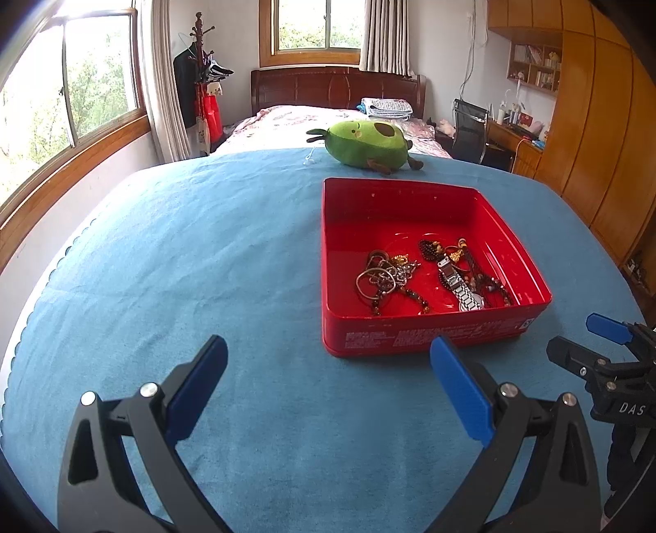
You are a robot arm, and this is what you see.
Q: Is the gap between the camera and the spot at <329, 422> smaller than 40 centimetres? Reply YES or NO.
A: YES
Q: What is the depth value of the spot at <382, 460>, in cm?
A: ~16.4 centimetres
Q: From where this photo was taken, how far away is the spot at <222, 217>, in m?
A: ~0.394 metres
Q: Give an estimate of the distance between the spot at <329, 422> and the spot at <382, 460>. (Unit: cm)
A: ~5.8 centimetres
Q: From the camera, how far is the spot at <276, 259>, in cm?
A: ~32.4 centimetres
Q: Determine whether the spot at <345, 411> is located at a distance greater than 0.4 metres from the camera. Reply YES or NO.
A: NO
